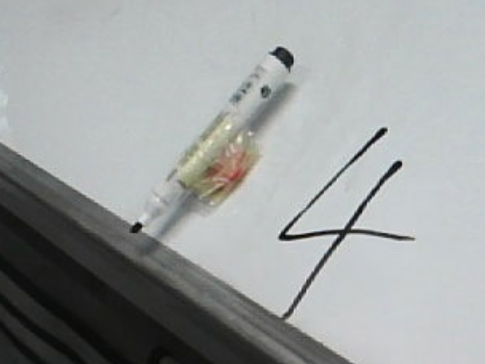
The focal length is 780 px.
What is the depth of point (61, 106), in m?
0.568
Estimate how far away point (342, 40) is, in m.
0.434
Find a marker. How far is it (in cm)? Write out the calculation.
Position in the image: (272, 72)
Opposite edges: (133, 232), (289, 52)
Span in the image = sqrt((289 - 133)**2 + (232 - 52)**2) = 238 px
Actual span ~ 13.5 cm
Depth = focal length * actual span / span in the image = 780 * 13.5 / 238 = 44.2 cm
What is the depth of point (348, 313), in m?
0.357
